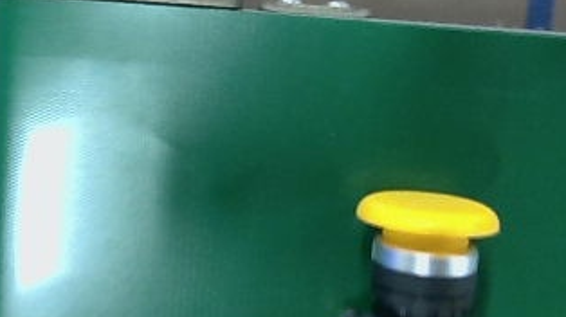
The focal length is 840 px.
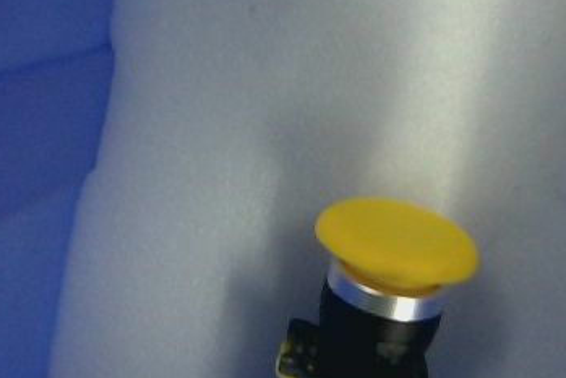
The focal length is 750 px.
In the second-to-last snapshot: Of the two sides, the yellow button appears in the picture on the right.
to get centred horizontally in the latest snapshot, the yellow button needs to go left.
